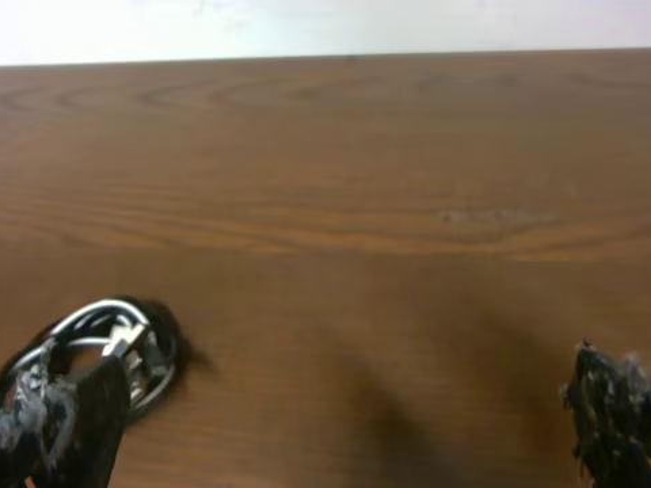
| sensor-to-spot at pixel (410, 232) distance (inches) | 13 |
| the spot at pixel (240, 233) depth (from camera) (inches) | 13 |
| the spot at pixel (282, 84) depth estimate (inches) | 20 |
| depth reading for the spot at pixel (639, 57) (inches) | 19 |
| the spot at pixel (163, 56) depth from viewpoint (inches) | 23 |
